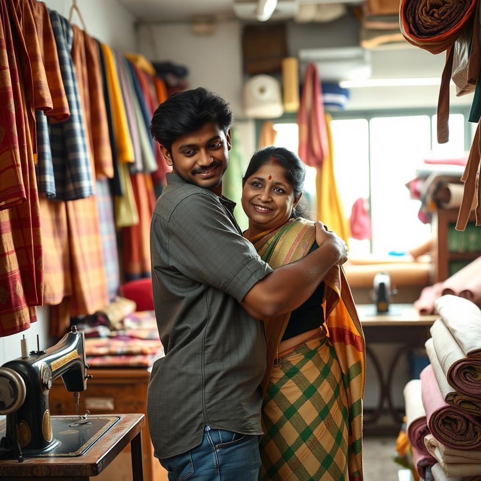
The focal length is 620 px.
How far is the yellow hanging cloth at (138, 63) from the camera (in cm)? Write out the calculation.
Edges: (128, 53), (154, 75)
Physical size ≈ 22.8 cm
Size in the image = √((154 - 128)² + (75 - 53)²) = 34 px
Depth = focal length · physical size / size in the image = 620 · 22.8 / 34 = 415.8 cm
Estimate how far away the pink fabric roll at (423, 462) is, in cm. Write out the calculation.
Edges: (425, 448), (425, 479)
Physical size ≈ 10.2 cm
Size in the image = 479 - 448 = 31 px
Depth = focal length · physical size / size in the image = 620 · 10.2 / 31 = 204.0 cm
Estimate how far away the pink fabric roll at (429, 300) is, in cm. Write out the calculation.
Edges: (437, 283), (423, 315)
Physical size ≈ 21.8 cm
Size in the image = √((437 - 423)² + (315 - 283)²) = 35 px
Depth = focal length · physical size / size in the image = 620 · 21.8 / 35 = 386.2 cm
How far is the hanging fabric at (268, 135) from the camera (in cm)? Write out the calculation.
Edges: (269, 120), (265, 146)
Physical size ≈ 21.2 cm
Size in the image = √((269 - 265)² + (146 - 120)²) = 26 px
Depth = focal length · physical size / size in the image = 620 · 21.2 / 26 = 505.5 cm
